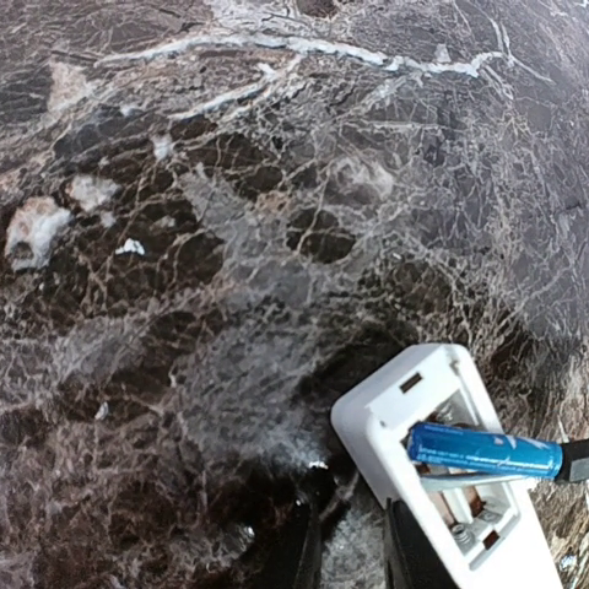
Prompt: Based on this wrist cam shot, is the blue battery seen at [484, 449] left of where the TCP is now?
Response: No

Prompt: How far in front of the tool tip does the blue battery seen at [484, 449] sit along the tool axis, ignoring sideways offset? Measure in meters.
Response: Approximately 0.008 meters

